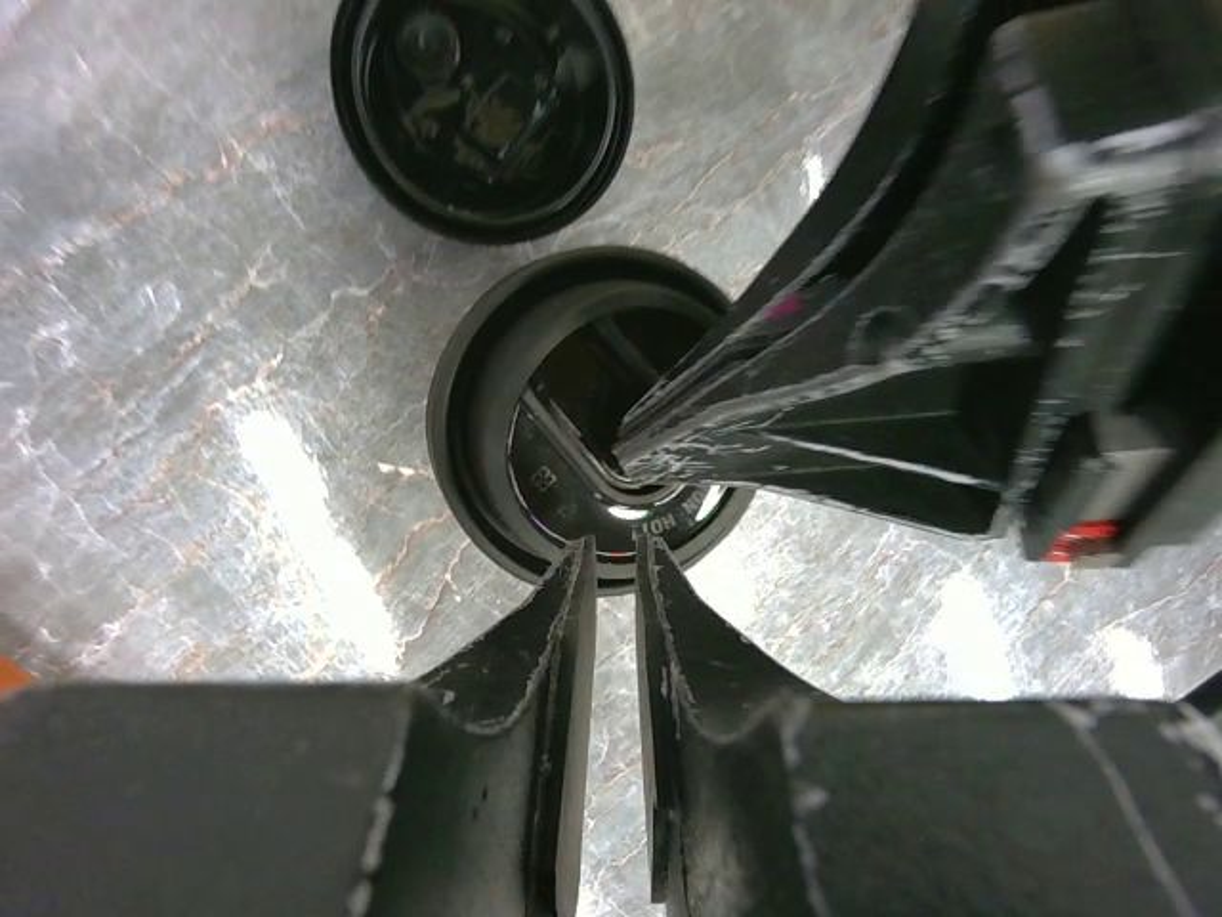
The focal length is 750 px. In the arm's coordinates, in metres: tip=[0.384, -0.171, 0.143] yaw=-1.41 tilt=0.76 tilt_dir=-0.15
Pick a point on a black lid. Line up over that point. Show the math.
Black lid: at (485, 109)
Going straight down, the gripper lands at: (579, 520)
Offset right in the image ≈ -0.010 m
Offset up in the image ≈ 0.114 m
Image right, in the arm's axes = (cos(yaw), sin(yaw)) = (cos(-1.41), sin(-1.41)) = (0.160, -0.987)
Image up, in the arm's axes = (-sin(yaw), cos(yaw)) = (0.987, 0.160)
Move = offset right * image right + offset up * image up = -0.010 * (0.160, -0.987) + 0.114 * (0.987, 0.160) = (0.111, 0.028) m
Target = tip + move = (0.384, -0.171) + (0.111, 0.028) = (0.495, -0.143) m
Distance to move = sqrt(0.111^2 + 0.028^2) = 0.114 m
Lined up before moving (within 0.02 m)? 0.114 >= 0.02, so no
